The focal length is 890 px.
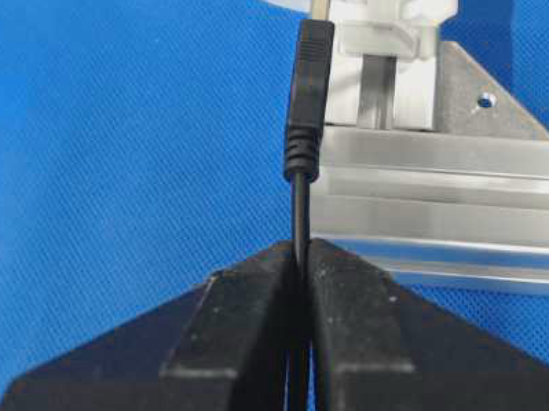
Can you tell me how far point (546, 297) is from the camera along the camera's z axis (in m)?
0.219

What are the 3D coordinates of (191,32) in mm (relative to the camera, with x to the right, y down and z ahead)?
(-24, -51, 265)

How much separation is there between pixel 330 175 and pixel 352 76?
0.026m

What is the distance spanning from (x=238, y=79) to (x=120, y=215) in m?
0.052

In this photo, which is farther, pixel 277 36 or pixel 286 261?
pixel 277 36

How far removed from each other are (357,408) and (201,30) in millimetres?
202

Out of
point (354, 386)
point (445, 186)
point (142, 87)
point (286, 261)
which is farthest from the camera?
point (142, 87)

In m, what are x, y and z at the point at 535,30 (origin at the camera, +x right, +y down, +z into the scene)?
(0.075, -0.050, 0.255)

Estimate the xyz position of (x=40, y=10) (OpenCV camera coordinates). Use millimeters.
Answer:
(-70, -59, 273)

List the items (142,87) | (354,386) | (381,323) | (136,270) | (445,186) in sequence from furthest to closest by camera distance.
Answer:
(142,87) > (136,270) > (445,186) > (381,323) > (354,386)

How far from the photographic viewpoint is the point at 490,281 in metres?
0.213

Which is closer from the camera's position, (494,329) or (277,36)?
(494,329)

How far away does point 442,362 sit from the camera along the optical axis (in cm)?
8.7

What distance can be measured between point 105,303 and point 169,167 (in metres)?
0.042

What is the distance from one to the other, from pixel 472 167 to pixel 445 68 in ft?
0.098

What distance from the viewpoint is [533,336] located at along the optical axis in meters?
0.215

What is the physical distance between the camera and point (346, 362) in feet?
0.289

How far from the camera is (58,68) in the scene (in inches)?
10.34

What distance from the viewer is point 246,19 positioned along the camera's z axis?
26.5 centimetres

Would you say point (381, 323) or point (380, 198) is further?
point (380, 198)

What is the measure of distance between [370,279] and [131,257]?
0.123 metres

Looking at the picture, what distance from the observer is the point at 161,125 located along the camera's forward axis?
0.825ft

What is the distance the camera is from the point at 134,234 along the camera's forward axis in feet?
0.779
